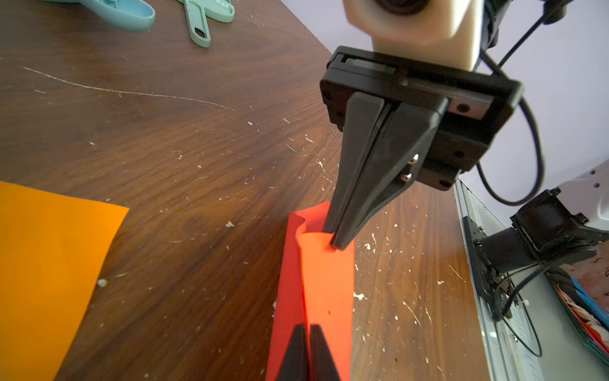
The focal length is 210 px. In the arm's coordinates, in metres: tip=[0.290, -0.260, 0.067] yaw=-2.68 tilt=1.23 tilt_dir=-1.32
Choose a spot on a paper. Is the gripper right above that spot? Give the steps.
Paper: at (58, 232)
Going straight down, the gripper lands at: (263, 346)
Gap right in the picture ≈ -0.115 m
Gap up in the picture ≈ 0.037 m
Picture right, in the arm's axes = (cos(yaw), sin(yaw)) = (cos(-2.68), sin(-2.68)) = (-0.895, -0.445)
Picture up, in the arm's axes = (-sin(yaw), cos(yaw)) = (0.445, -0.895)
Move = gap right · picture right + gap up · picture up = -0.115 · (-0.895, -0.445) + 0.037 · (0.445, -0.895) = (0.119, 0.018) m
New position = tip + move = (0.290, -0.260) + (0.119, 0.018) = (0.409, -0.242) m
Length of the move = √(0.119² + 0.018²) = 0.120 m
Lined up (within 0.02 m)? 0.120 ≥ 0.02, so no
